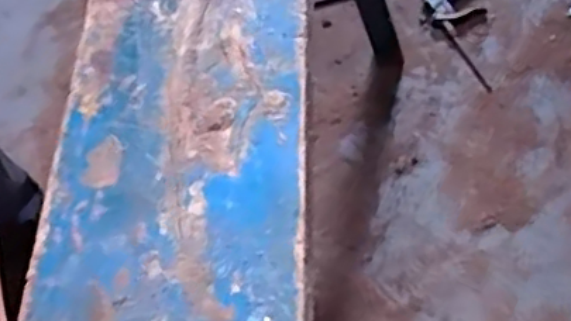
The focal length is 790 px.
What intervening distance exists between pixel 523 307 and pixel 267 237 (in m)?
0.562

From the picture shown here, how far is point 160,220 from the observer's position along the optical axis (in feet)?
1.444

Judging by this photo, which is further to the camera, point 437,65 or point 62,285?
point 437,65

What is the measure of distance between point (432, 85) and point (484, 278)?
284 mm

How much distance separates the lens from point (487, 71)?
1.057 metres

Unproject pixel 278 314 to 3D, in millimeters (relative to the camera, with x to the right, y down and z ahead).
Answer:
(-2, 76, 403)

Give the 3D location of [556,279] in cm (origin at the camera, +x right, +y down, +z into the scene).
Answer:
(31.8, 14.2, 90.5)

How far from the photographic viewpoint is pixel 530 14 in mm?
1104

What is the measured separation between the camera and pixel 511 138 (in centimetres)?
100.4

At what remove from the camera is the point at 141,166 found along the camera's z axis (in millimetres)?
456

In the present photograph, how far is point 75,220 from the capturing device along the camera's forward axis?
444mm

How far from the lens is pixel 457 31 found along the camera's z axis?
109.5 cm

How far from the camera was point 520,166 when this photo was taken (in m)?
0.989

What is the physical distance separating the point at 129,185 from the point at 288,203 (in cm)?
8.9

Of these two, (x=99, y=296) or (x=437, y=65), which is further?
(x=437, y=65)

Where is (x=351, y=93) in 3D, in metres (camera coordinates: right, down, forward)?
(0.091, -0.091, 1.071)

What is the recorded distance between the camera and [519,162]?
0.991 meters

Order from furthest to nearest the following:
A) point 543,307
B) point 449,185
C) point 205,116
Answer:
point 449,185, point 543,307, point 205,116

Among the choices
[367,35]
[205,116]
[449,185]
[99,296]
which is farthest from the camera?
[367,35]

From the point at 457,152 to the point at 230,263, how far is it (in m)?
0.638

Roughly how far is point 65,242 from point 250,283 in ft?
0.336

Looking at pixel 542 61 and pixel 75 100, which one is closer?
pixel 75 100

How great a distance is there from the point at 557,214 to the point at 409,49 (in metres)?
0.324
